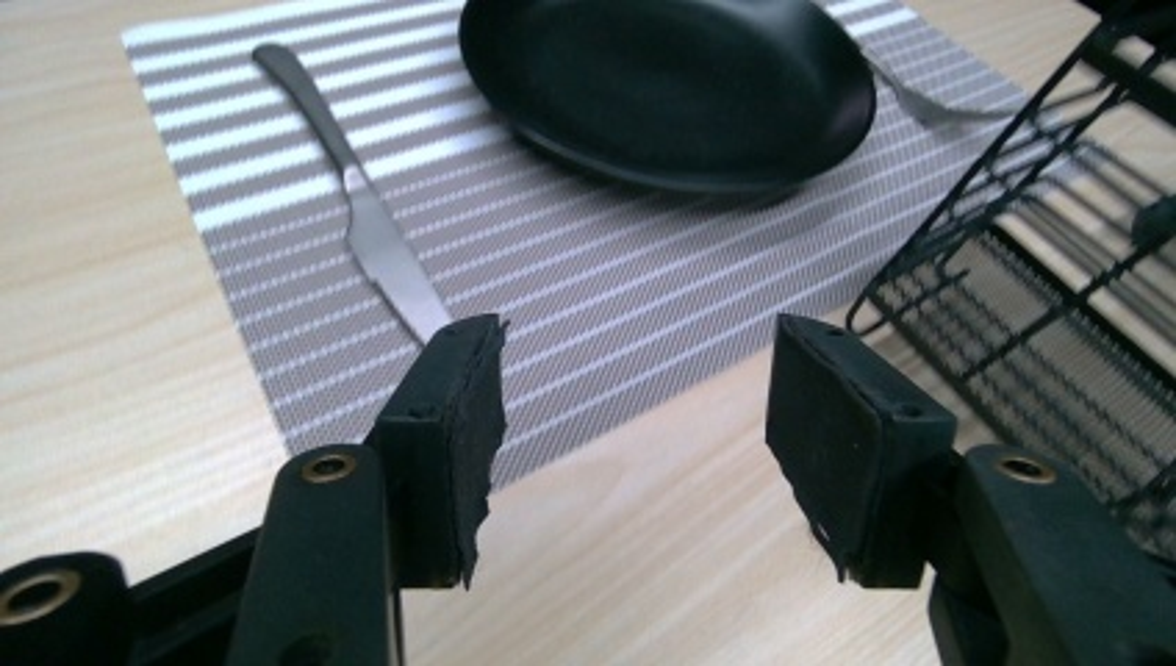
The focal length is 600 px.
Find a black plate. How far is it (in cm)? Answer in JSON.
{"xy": [692, 95], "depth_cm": 31.3}
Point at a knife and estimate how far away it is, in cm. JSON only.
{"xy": [381, 251], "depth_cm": 24.4}
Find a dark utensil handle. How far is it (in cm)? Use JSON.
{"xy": [275, 56], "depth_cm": 30.1}
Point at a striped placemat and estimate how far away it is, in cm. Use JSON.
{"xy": [639, 281], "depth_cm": 25.2}
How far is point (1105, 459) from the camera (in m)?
0.225
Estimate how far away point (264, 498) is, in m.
0.189
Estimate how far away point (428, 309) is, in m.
0.232
